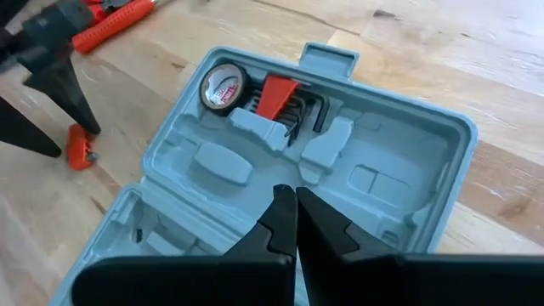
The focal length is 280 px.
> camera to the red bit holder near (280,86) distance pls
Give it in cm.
Approximately 21.0cm
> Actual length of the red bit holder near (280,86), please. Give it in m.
Approximately 0.034m
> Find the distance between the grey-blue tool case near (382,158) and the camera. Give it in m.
Approximately 0.184m
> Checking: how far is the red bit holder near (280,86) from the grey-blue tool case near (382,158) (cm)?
Approximately 9.0cm
